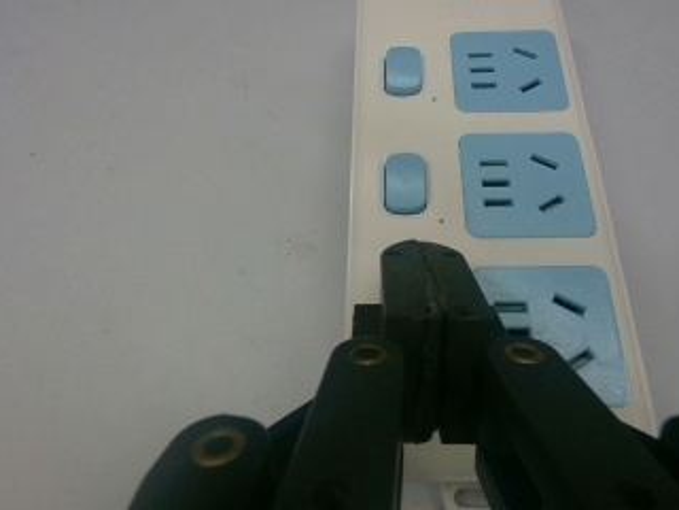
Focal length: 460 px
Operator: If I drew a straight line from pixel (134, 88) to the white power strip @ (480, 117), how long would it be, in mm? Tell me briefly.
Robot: ~145 mm
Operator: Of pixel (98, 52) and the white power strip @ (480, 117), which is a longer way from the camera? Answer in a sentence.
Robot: The farther one is pixel (98, 52).
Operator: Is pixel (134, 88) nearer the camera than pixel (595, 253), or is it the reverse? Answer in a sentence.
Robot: The nearer one is pixel (595, 253).
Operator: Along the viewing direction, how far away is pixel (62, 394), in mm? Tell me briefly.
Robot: Roughly 145 mm.
